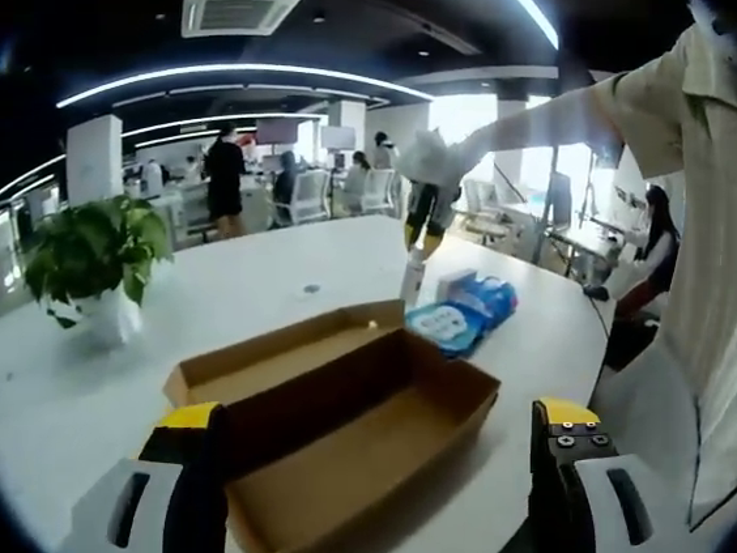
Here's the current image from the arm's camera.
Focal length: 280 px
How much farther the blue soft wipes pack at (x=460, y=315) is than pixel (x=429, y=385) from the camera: 0.15 m.
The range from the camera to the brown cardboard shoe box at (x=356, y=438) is 0.29 m.
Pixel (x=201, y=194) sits 2.51 m from the camera.
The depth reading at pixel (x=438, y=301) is 0.59 m.
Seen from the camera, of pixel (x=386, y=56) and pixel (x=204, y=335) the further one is pixel (x=386, y=56).
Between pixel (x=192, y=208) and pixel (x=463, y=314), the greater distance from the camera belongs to pixel (x=192, y=208).
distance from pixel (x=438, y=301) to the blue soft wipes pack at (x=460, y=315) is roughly 0.10 m
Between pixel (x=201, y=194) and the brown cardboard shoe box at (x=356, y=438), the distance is 3.06 m.
